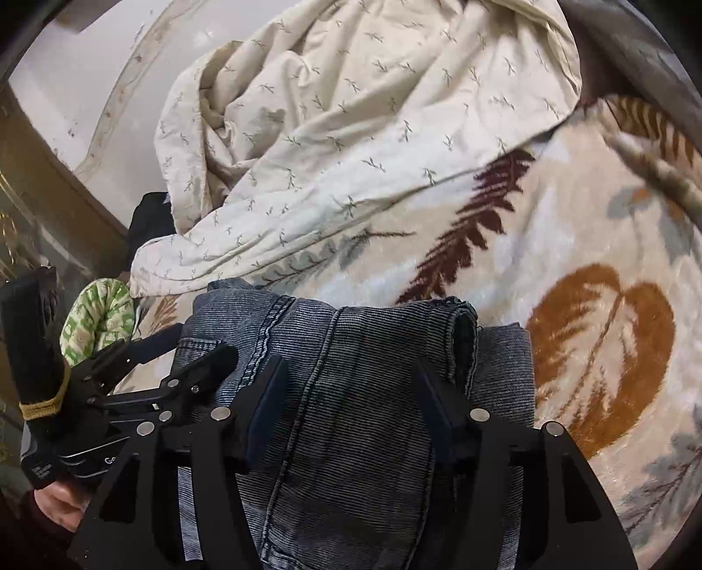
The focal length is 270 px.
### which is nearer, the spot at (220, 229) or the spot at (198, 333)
When the spot at (220, 229) and the spot at (198, 333) are compared by distance to the camera, the closer is the spot at (198, 333).

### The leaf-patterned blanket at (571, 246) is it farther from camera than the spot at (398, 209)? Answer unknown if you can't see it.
no

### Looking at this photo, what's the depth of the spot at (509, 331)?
The spot at (509, 331) sits 9.9 cm from the camera.

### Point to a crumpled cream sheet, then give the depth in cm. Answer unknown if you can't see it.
(351, 110), 23.4 cm

